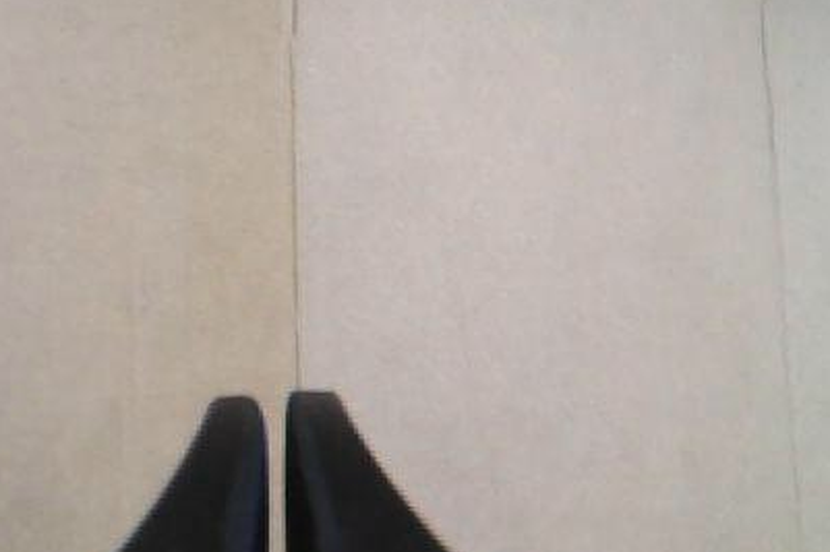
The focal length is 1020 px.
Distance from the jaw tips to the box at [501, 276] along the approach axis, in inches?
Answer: Around 6.4 in to go.
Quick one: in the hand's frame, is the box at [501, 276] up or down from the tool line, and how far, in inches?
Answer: Move the gripper 2.0 in down.
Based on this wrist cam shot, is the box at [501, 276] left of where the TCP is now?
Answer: No.
